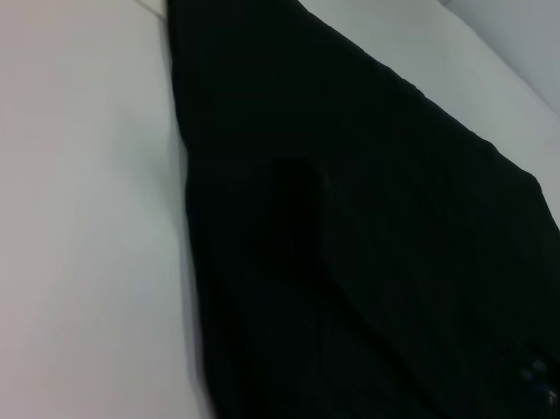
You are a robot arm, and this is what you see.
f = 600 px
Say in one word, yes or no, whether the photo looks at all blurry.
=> Yes
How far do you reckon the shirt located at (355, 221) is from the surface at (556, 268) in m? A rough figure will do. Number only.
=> 0.35
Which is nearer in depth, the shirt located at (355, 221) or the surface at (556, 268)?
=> shirt located at (355, 221)
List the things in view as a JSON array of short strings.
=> ["black cloth-like item", "pale surface"]
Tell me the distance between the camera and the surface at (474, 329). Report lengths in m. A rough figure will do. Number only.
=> 0.38
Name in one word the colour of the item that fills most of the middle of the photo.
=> Black
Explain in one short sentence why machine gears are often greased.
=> Grease reduces friction and wear between the gear teeth.
